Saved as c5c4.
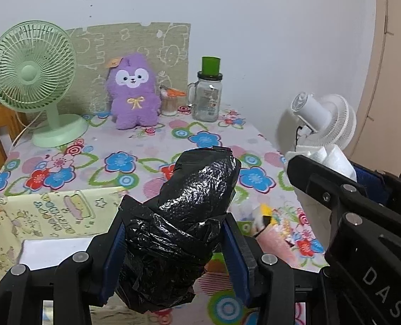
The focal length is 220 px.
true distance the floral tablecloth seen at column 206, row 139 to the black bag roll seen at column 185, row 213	17.9 in
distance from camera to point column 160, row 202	4.2 in
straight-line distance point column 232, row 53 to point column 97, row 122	19.6 in
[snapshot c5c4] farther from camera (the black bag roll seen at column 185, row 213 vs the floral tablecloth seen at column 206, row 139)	the floral tablecloth
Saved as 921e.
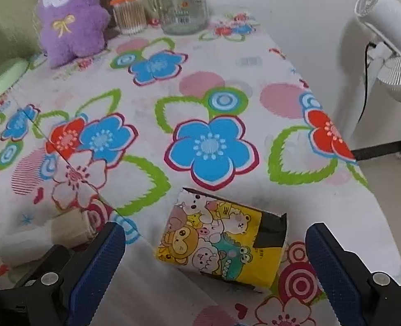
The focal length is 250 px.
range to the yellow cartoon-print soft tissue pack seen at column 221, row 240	5.6 in
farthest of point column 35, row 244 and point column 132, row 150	point column 132, row 150
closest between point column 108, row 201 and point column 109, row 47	point column 108, row 201
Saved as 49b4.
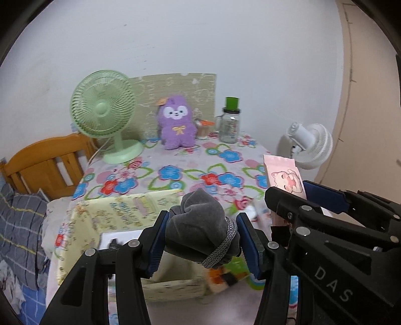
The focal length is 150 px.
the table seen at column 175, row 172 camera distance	17.5 in
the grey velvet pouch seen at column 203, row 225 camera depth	3.4 in
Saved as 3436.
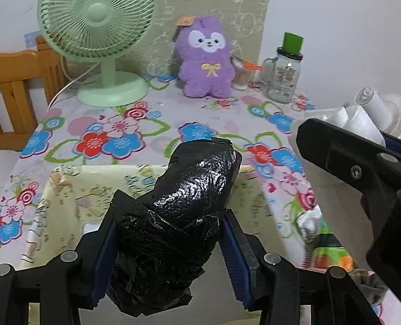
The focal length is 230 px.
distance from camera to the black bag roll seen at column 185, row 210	4.2 in
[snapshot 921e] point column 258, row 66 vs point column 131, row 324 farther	point column 258, row 66
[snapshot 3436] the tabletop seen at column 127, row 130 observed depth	16.1 in
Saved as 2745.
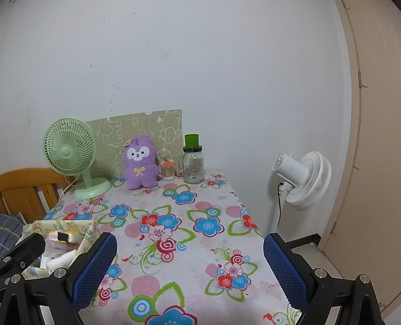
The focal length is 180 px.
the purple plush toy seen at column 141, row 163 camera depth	26.2 in
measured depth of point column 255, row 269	12.0 in
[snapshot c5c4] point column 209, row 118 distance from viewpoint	24.7 in
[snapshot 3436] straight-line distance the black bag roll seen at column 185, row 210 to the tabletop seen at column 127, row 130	13.2 in
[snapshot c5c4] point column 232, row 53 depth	26.7 in
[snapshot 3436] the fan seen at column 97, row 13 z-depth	11.5 in
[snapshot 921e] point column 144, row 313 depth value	5.6 in
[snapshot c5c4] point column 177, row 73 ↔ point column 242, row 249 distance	26.2 in
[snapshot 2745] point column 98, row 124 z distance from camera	27.5 in
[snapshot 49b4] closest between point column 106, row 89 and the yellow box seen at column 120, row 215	the yellow box seen at column 120, row 215
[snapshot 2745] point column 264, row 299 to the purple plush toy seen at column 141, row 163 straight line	23.5 in
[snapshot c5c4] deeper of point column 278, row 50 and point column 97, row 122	point column 278, row 50
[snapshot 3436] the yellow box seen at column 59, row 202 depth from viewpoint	7.2 in
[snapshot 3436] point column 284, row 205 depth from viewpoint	12.8 in
